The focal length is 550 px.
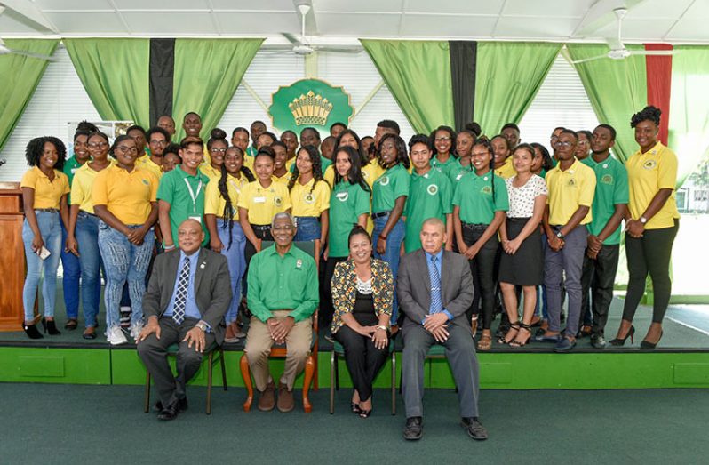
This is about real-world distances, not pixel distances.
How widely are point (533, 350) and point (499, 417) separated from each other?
626mm

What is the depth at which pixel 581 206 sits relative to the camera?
3594 mm

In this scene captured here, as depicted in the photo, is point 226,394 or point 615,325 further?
point 615,325

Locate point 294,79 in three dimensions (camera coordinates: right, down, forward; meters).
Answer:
(-0.73, -1.85, 6.63)

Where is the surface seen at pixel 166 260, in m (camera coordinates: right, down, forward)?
(-1.15, 0.17, 3.36)

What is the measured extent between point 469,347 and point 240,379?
61.4 inches

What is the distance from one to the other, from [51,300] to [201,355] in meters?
1.53

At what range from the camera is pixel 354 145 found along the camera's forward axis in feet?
13.4

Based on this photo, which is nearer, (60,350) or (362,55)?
(60,350)

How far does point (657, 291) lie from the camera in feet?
12.5

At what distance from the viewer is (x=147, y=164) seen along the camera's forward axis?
4.15 metres

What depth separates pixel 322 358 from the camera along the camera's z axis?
144 inches

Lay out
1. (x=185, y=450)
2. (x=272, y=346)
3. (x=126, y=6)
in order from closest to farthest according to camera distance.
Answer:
(x=185, y=450)
(x=272, y=346)
(x=126, y=6)

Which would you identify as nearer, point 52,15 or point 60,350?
point 60,350

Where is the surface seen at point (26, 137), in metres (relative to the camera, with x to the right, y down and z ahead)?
(-4.05, -1.17, 6.75)

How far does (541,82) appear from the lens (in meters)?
6.49

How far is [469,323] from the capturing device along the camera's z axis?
3605mm

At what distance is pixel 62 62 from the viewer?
264 inches

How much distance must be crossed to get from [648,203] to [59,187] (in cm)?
411

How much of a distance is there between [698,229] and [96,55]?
776 centimetres

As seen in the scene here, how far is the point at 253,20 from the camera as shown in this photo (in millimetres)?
6094

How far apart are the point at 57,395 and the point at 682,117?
7.02 m

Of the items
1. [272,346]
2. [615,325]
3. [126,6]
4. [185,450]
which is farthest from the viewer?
[126,6]
